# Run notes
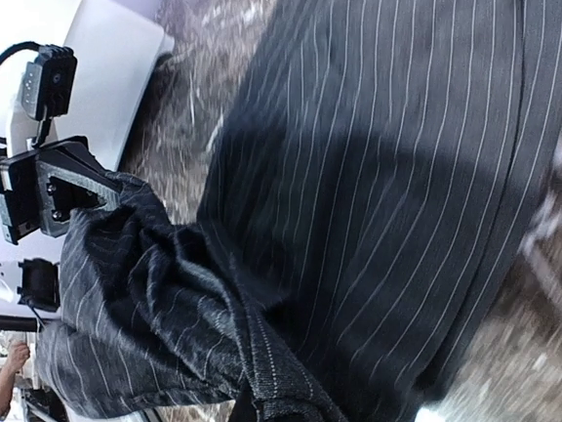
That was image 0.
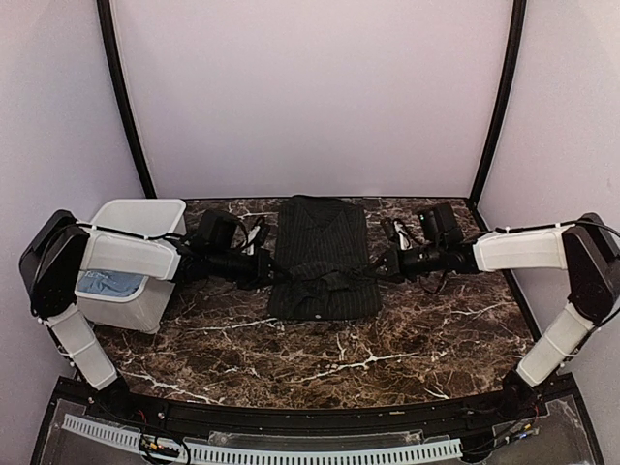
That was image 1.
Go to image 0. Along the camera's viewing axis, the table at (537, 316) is 4.7 inches out.
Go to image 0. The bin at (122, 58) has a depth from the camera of 16.2 inches.
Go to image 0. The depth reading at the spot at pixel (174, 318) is 5.1 inches.
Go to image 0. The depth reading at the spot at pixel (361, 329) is 6.8 inches.
